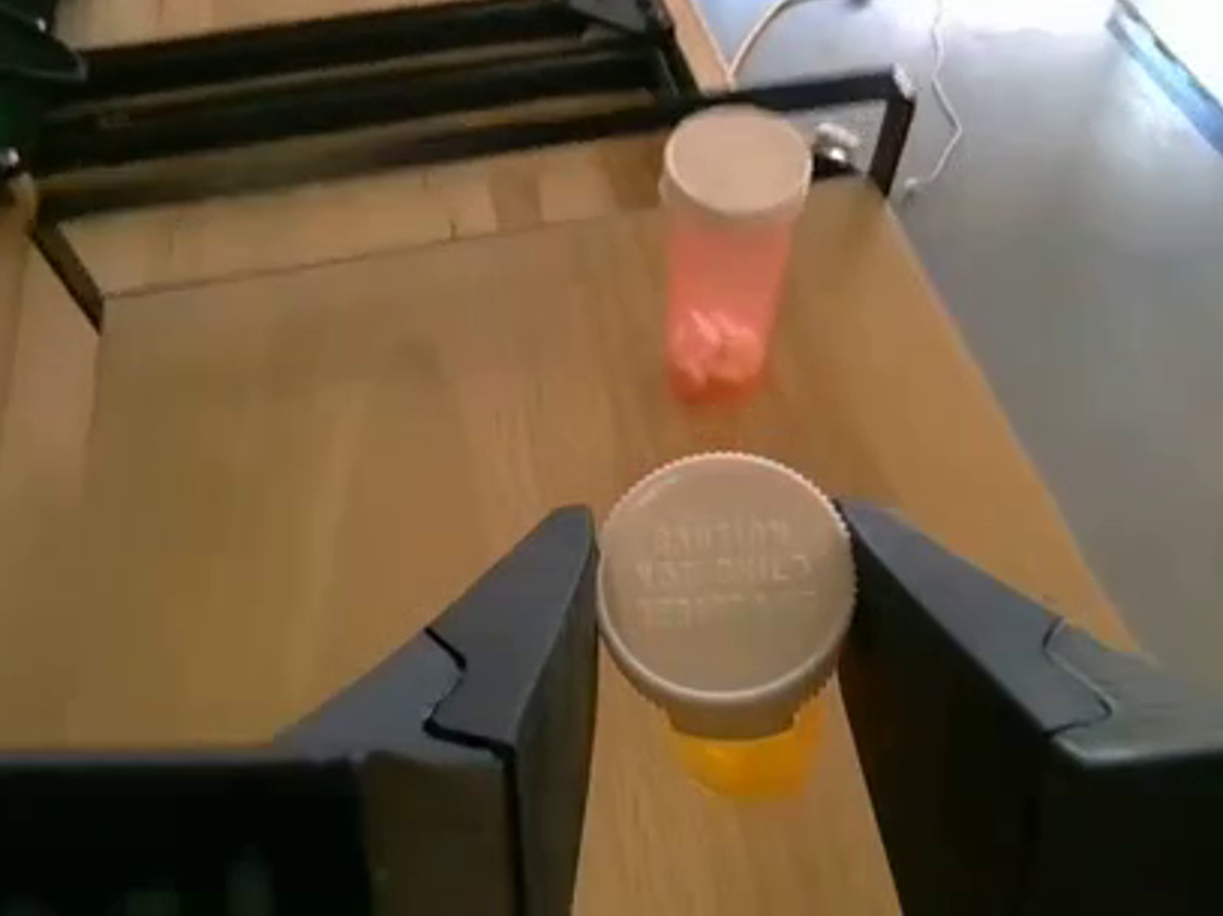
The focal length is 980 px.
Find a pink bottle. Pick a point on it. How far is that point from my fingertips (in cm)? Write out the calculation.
Where the fingertips would meet: at (725, 543), depth: about 10.9 cm
Pink bottle: at (734, 184), depth: about 17.0 cm
Ahead = object depth - fingertip depth = 17.0 - 10.9 = 6.1 cm
Right of the fingertips: about 0.8 cm
Down from the fingertips: about -5.2 cm
Straight-line distance = sqrt(ahead^2 + right^2 + down^2) = sqrt(6.1^2 + 0.8^2 + (-5.2)^2) = 8.1 cm
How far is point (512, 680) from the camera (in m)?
0.066
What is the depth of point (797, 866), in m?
0.159
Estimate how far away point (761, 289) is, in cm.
19.2
